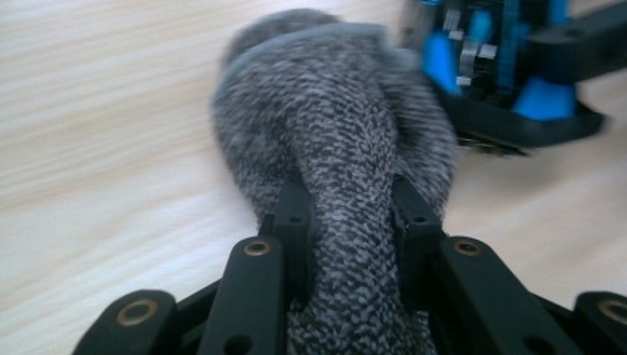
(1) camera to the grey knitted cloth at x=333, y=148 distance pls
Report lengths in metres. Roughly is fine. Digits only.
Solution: 0.07
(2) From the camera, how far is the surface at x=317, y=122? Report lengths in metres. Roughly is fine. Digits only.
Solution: 0.07
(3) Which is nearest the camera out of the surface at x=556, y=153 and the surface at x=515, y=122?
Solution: surface at x=515, y=122
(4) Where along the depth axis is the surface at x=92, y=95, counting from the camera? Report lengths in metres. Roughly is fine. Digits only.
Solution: 0.13
